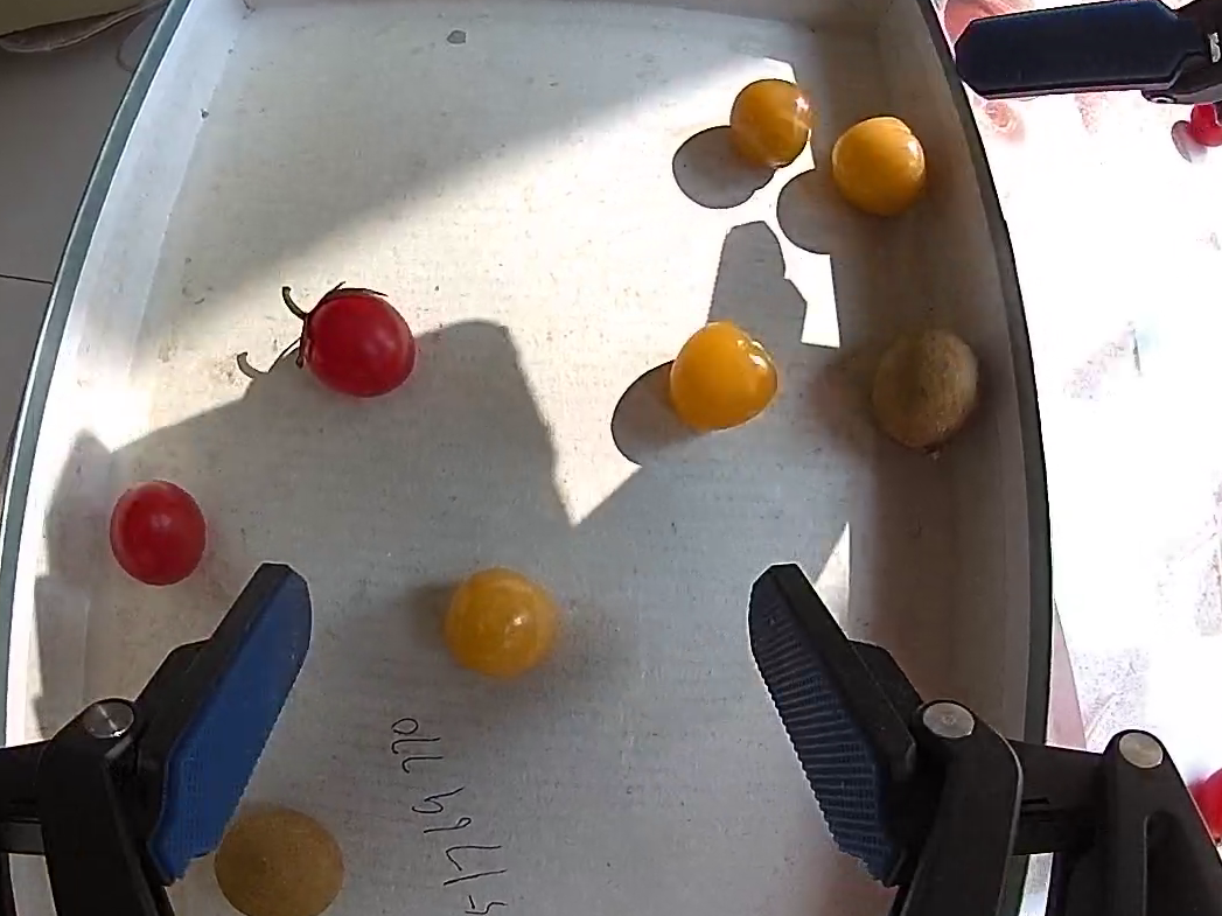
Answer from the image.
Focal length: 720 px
Question: Suppose this picture is shown in an ordinary, unmirrored preview. Does the red tomato at (155, 531) appear on the right or left side of the glossy yellow tomato at (726, 378)?
Answer: left

Question: Going from the top of the image toward the bottom, which do you get to later: the red tomato at (155, 531) or the glossy yellow tomato at (726, 378)?
Answer: the red tomato

Question: Looking at this photo directly, which side of the picture is the red tomato at (155, 531) on, right or left?
Answer: left

